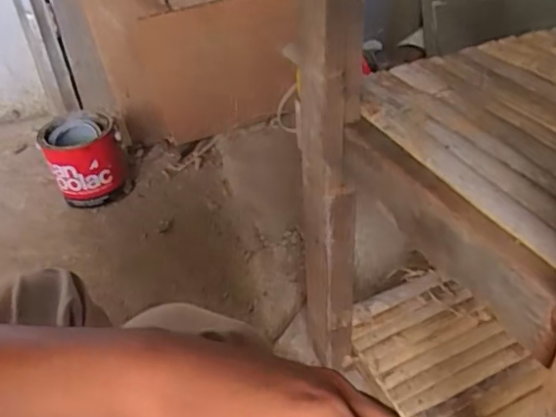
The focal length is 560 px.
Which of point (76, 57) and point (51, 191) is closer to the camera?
point (51, 191)

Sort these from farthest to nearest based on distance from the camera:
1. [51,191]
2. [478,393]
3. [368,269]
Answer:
[51,191]
[368,269]
[478,393]

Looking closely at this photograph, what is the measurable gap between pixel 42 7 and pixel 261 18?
1.735 ft

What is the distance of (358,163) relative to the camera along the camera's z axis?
1.771 feet

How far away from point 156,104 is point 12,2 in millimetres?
402

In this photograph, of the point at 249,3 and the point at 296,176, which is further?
the point at 249,3

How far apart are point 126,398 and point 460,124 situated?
15.60 inches

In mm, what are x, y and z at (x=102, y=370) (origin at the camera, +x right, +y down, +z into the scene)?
(-81, 75, 261)

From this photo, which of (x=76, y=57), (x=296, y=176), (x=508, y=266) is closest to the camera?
(x=508, y=266)

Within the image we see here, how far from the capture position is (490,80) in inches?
23.68

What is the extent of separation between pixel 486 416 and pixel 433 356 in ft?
0.33

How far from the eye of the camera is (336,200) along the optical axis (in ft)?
1.97

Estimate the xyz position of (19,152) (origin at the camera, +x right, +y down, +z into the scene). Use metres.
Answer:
(-0.643, -0.140, 1.418)

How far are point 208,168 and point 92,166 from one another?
0.861ft

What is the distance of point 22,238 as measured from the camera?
1.17 m

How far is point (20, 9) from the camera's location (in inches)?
54.10

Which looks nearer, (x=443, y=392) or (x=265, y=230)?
(x=443, y=392)

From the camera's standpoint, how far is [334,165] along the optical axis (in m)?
0.57

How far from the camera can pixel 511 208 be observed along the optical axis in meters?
0.42

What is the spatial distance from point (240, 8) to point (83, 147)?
514 millimetres

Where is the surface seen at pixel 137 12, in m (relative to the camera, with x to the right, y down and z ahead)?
(-0.322, -0.451, 1.298)

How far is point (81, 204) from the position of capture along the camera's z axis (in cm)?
122.4

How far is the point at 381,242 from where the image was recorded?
3.460ft
